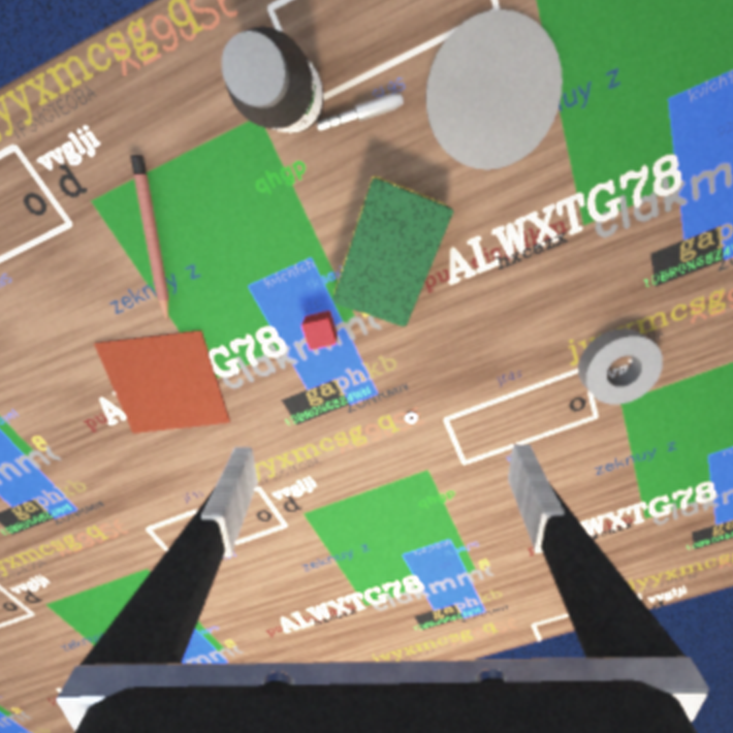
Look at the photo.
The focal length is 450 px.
Which one is more in the foreground, the plug at (363,111) or the bottle at (270,78)? Use a full sentence. Checking the plug at (363,111) against the bottle at (270,78), the one with less depth is the bottle.
what's the real distance the sponge at (390,251) to the bottle at (270,78)
Tell me briefly. Straight-line distance, the sponge at (390,251) to the bottle at (270,78): 14.5cm.
What is the distance between the camera and the tile at (163,381)? Use a full sentence. The camera is separated from the tile at (163,381) by 42.4cm.
Compute the depth of the coaster at (493,90) in camera coordinates. Use a full sentence. The z-distance from the camera to the coaster at (493,90) is 32.2cm.
Camera-to-sponge at (390,251) range? Use a full sentence. The sponge at (390,251) sits 34.4cm from the camera.
Camera distance of the pen at (150,231)? Use a full sentence. Along the camera's viewing axis, the pen at (150,231) is 36.2cm out.
Distance between the tile at (163,381) and the coaster at (493,90) please
Use a full sentence. Between the tile at (163,381) and the coaster at (493,90), the distance is 36.2cm.
